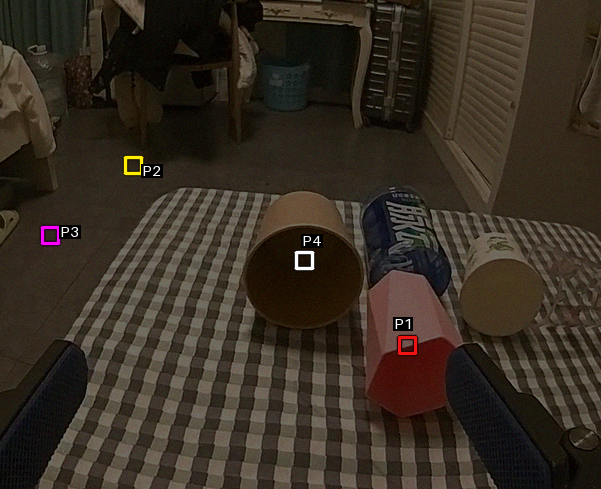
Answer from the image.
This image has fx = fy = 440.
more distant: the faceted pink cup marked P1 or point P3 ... point P3
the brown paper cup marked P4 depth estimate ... 0.378 m
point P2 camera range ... 1.798 m
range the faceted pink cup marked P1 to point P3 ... 1.368 m
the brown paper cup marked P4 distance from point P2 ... 1.638 m
